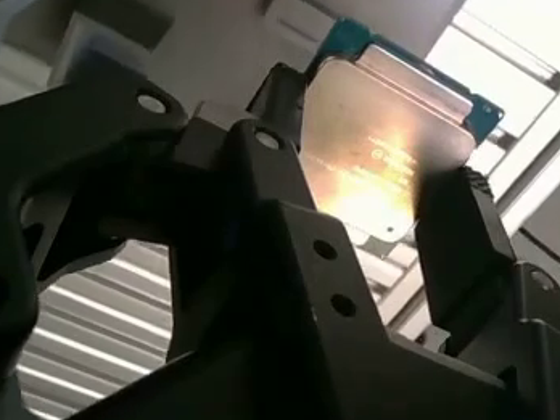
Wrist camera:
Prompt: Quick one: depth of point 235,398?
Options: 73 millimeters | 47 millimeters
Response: 73 millimeters

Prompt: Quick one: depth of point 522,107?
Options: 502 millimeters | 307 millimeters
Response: 307 millimeters

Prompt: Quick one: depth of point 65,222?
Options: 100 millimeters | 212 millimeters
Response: 100 millimeters

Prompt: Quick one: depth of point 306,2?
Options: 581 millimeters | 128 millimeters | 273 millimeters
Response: 273 millimeters

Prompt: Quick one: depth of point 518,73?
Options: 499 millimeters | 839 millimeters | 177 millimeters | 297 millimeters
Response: 297 millimeters

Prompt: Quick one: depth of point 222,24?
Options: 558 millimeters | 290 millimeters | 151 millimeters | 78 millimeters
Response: 290 millimeters

